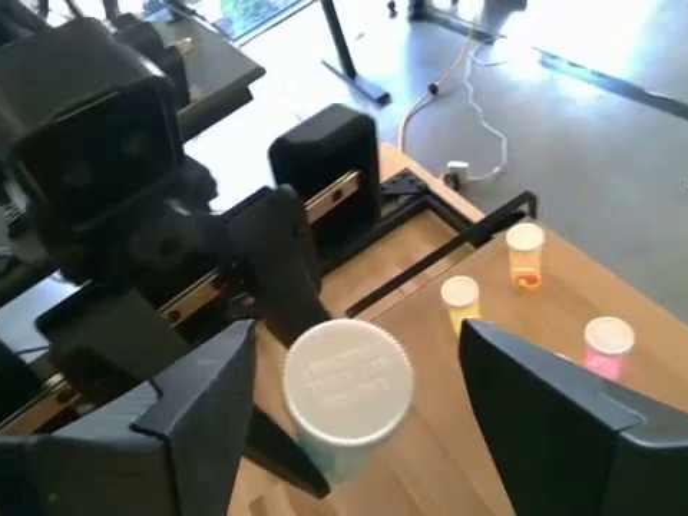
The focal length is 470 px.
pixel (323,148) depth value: 17.4cm.
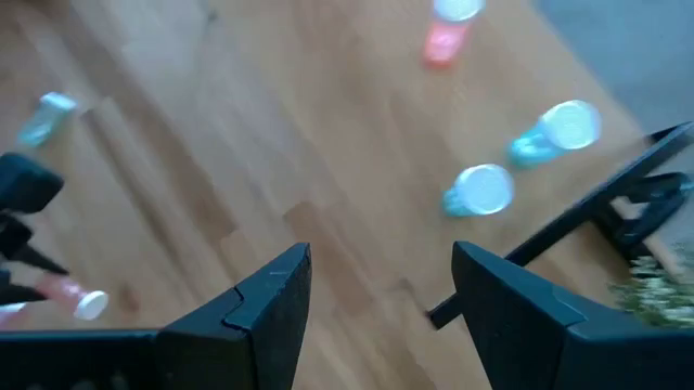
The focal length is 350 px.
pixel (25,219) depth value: 40.9cm.
